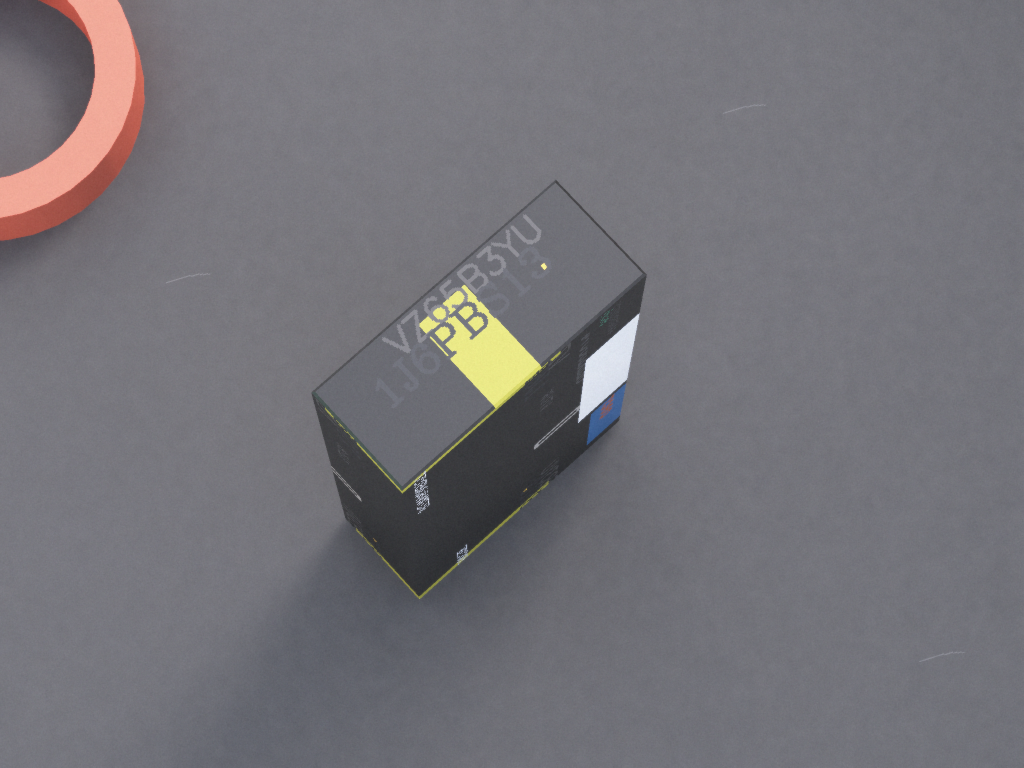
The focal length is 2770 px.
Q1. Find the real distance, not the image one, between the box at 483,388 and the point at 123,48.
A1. Approx. 24.8 cm.

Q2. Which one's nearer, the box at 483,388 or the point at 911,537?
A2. The box at 483,388.

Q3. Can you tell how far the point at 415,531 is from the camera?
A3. Approx. 80.2 cm.

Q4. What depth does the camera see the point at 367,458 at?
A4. Approx. 74.8 cm.

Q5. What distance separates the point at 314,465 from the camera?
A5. Approx. 91.9 cm.

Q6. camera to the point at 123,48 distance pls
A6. Approx. 92.8 cm.

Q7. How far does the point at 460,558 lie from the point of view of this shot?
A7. Approx. 90.3 cm.

